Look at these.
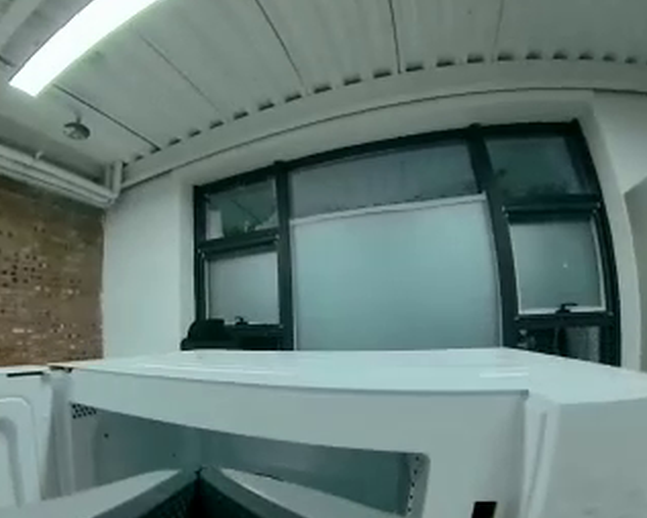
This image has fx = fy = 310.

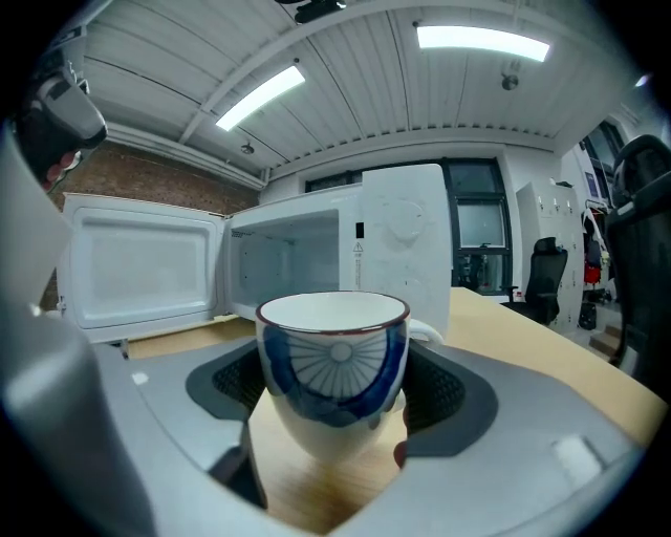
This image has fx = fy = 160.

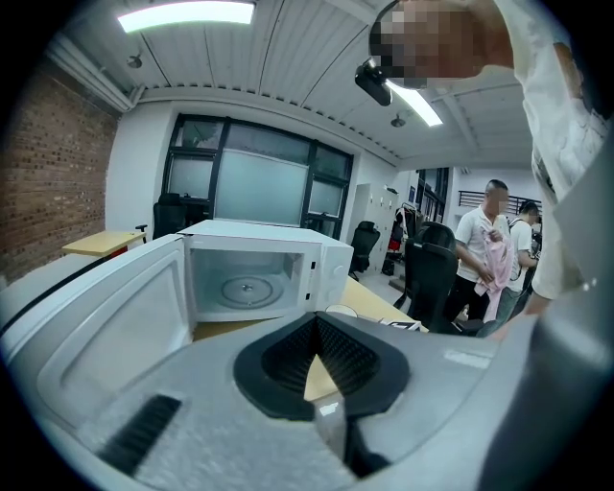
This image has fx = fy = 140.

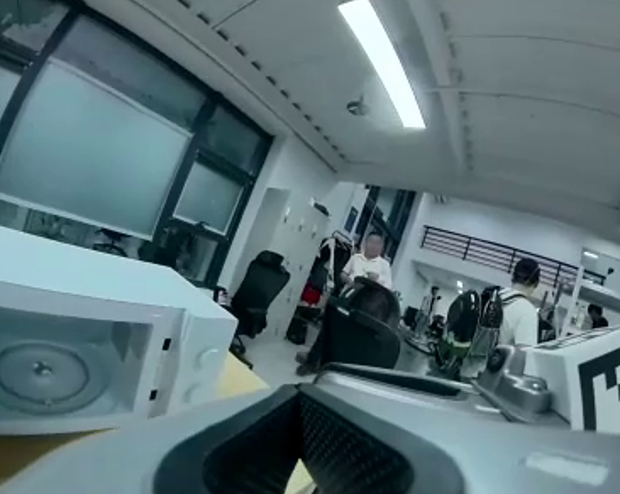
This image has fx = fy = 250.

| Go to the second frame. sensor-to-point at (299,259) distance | 0.56 meters |
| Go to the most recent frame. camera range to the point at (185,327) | 0.36 meters |
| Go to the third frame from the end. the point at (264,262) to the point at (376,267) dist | 0.37 meters |
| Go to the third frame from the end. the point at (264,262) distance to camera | 0.45 meters |
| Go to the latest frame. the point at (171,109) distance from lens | 2.29 meters |
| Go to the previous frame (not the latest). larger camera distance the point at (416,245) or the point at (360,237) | the point at (360,237) |
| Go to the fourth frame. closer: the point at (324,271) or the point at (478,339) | the point at (478,339) |
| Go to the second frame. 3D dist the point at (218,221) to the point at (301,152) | 2.98 meters |
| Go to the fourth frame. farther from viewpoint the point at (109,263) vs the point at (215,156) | the point at (215,156) |
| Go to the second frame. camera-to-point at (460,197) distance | 1.98 meters |
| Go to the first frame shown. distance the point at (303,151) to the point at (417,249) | 1.28 meters |
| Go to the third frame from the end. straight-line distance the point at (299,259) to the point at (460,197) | 2.71 meters |
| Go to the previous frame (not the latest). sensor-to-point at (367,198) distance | 2.48 meters |
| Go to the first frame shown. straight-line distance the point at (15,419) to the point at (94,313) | 3.33 meters |
